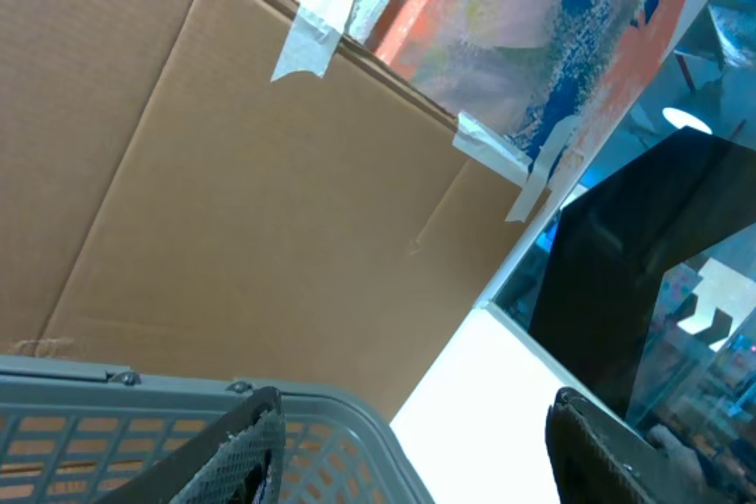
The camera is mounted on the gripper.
alignment move for the grey basket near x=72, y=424? Give it in cm. Return JSON. Count right and down as positive.

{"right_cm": -25.6, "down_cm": 19.3}

How far is the grey basket in front of your fingers, counting only the direction they point? Give it in cm. Return JSON.

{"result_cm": 17.6}

